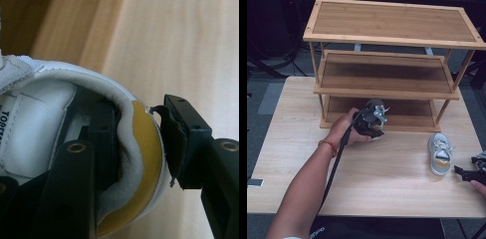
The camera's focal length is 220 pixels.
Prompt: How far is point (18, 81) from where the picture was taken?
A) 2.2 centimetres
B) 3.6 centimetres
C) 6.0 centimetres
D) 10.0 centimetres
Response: D)

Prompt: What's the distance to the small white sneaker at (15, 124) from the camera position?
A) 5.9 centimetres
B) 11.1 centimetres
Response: B)

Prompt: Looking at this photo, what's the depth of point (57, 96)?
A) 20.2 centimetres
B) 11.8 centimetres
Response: B)

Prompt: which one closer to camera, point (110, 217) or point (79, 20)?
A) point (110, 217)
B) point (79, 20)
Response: A)

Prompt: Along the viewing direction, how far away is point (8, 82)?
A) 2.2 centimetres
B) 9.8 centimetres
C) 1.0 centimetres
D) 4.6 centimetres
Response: B)

